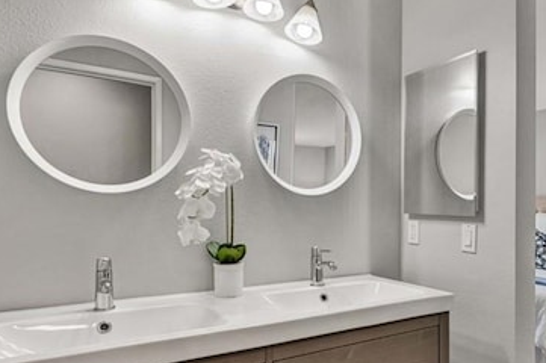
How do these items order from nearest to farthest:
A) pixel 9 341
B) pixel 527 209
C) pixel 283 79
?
pixel 9 341, pixel 527 209, pixel 283 79

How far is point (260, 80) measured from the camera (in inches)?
73.8

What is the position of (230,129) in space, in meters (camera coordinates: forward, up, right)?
(1.81, 0.20, -0.15)

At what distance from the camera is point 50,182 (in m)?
1.54

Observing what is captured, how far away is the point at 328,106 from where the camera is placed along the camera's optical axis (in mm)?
2039

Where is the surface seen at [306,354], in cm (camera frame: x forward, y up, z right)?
(131, -51, 10)

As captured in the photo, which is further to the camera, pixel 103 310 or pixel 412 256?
pixel 412 256

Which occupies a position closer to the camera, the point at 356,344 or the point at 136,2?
the point at 356,344

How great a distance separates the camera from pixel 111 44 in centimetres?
164

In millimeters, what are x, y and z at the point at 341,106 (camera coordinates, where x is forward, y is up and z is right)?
(2059, 342, 321)

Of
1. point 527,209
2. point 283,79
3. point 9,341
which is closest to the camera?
point 9,341

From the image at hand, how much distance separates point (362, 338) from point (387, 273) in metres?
0.78

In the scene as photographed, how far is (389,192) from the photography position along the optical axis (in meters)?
2.13

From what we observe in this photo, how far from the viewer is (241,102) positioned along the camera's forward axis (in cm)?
183

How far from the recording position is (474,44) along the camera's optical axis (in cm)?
178

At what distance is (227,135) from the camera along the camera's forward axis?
1802mm

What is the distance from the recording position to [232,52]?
182 centimetres

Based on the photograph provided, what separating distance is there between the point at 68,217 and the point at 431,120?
1.47 metres

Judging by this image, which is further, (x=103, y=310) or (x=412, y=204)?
(x=412, y=204)

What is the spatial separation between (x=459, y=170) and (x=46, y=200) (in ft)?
4.98

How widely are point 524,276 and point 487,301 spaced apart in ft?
0.60

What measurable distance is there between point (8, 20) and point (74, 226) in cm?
66

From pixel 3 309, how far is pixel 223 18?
4.04ft
